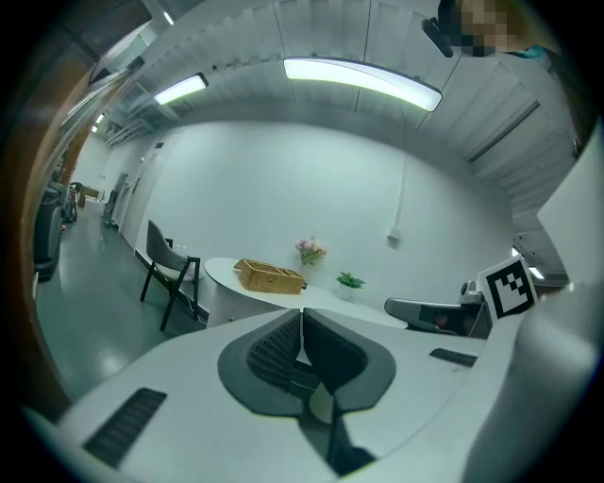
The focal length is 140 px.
Prompt: Any idea how far the wicker box at <268, 276> is from the point at <246, 200>?
1: 0.638m
2: 0.934m
3: 0.435m
4: 0.297m
Response: 2

Prompt: Any idea how far the point at <366, 280> is from the point at <208, 220>?
1: 0.941m
2: 1.575m
Response: 2

Prompt: Any idea how far the point at <428, 272> is from the point at <427, 206>?
1: 2.642m
2: 0.590m
3: 0.279m
4: 1.248m
Response: 2

Prompt: Any idea how far the point at <421, 148> is from the point at <283, 166>?
1: 2.965m
2: 5.949m
3: 11.938m
4: 1.478m
Response: 4

Prompt: What is the depth value of the point at <246, 200>?
1: 6.016m
2: 1.267m
3: 2.760m
4: 13.111m
Response: 2

Prompt: How far into the scene is the wicker box at <268, 276>, counting from the camera?
1: 1.123m
2: 0.165m
3: 0.592m
4: 0.312m
Response: 3

